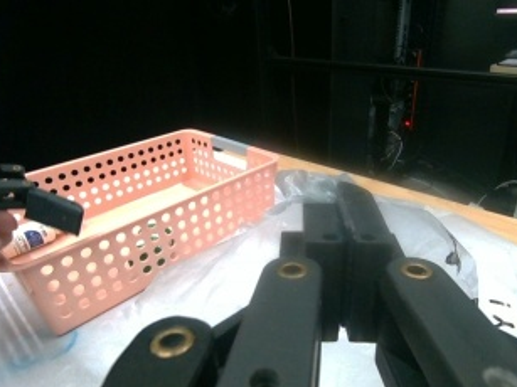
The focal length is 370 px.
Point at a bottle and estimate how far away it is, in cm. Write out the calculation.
Pixel: (32, 234)
Opposite edges: (23, 224), (33, 249)
Size in pixels = sqrt((33 - 23)^2 + (249 - 224)^2) = 27 px
Physical size ≈ 3.1 cm
Depth = focal length * physical size / size in pixels = 370 * 3.1 / 27 = 42.5 cm
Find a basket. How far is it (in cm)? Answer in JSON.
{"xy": [169, 190], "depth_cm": 55.8}
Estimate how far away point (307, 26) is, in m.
1.55
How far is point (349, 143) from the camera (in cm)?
188.2
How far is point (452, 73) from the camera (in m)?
1.04
